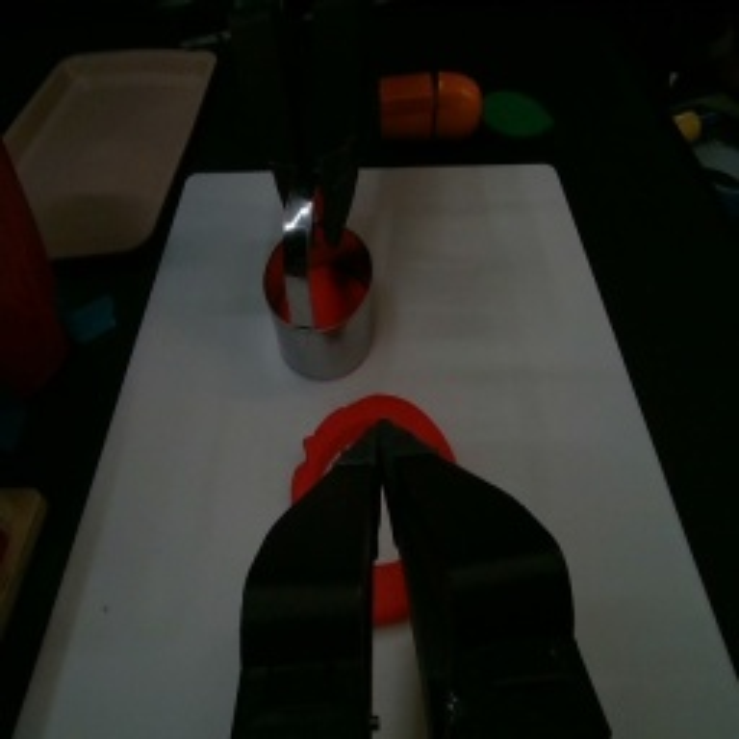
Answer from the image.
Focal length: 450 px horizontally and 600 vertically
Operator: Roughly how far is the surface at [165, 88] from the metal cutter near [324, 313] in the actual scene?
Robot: It comes to 288 mm.
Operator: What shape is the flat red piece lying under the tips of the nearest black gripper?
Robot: It is shaped like a ring, with an open middle.
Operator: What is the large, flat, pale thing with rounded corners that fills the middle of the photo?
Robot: It is a white board used as a work surface.
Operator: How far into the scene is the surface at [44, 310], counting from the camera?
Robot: Its depth is about 225 mm.
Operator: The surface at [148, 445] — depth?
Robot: Somewhere near 214 mm.
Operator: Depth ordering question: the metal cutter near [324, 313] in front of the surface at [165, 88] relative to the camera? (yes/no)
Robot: Yes.
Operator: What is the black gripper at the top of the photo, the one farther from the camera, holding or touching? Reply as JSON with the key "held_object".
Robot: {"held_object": "round metal cutter"}
